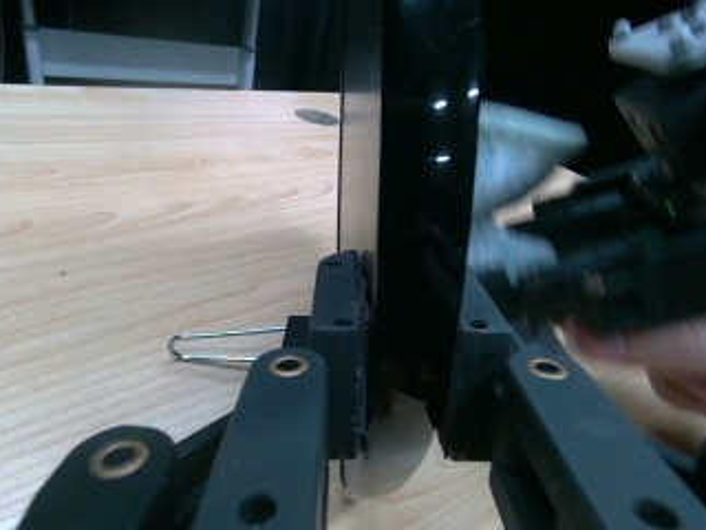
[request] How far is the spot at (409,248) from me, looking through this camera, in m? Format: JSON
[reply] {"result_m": 0.071}
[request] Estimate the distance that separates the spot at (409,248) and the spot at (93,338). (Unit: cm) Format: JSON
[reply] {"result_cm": 18.2}
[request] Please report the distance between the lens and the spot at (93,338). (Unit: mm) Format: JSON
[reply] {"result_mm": 204}
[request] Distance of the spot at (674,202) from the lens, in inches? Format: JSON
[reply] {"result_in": 6.5}
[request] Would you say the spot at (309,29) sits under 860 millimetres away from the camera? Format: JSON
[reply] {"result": false}
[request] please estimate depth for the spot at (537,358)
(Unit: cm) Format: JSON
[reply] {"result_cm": 7.5}
